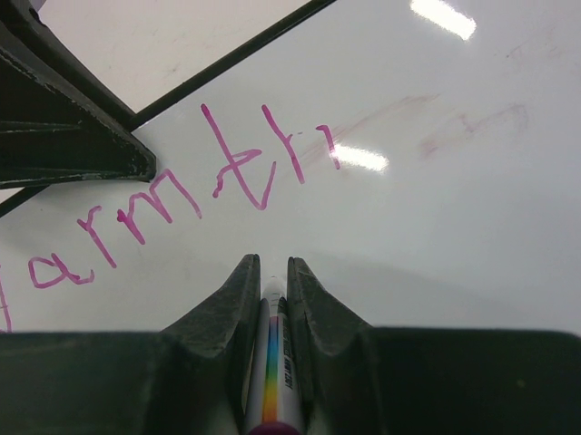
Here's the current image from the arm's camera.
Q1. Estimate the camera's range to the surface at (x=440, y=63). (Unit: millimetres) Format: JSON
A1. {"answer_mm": 180}

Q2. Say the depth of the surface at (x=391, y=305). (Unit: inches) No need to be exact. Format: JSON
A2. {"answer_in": 8}

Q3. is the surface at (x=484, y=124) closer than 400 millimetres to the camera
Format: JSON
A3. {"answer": true}

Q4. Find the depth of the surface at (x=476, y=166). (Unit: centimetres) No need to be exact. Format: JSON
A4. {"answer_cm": 19}

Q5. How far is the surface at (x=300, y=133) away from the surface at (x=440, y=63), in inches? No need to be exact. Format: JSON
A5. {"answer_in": 3}

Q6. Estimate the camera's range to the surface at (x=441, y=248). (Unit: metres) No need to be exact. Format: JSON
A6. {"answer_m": 0.19}

